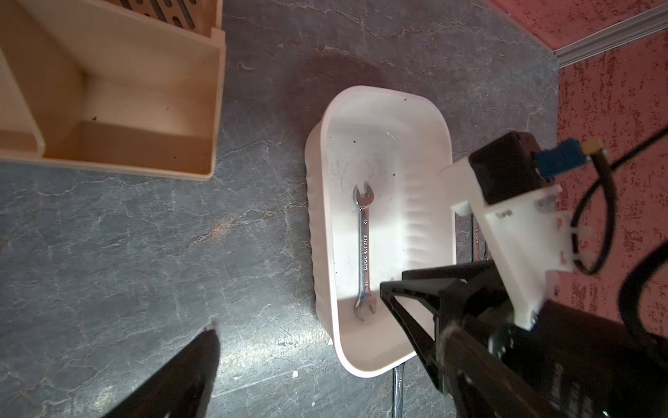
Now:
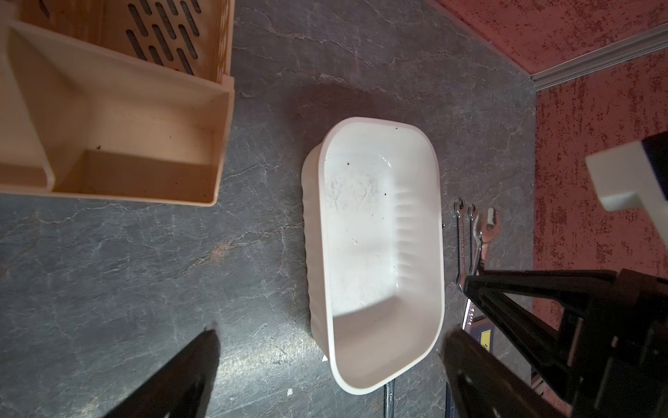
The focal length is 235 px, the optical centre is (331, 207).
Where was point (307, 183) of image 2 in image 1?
[310, 159]
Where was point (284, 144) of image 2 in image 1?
[286, 120]
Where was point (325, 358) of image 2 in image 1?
[331, 342]
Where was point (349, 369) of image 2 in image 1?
[355, 352]
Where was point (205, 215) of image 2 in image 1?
[205, 191]
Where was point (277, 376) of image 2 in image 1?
[281, 357]
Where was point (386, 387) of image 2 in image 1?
[395, 373]
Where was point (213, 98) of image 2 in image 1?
[205, 58]
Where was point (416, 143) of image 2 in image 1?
[427, 118]
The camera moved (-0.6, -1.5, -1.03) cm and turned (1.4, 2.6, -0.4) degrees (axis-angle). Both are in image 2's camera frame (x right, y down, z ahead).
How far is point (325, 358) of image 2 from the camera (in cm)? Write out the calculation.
Match in image 1: (331, 342)
Lens distortion: small, but non-square pixels can throw off triangulation
Depth ≈ 27.5 cm
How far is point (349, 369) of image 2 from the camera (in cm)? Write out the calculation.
Match in image 1: (355, 352)
Lens distortion: small, but non-square pixels can throw off triangulation
Depth ≈ 23.7 cm
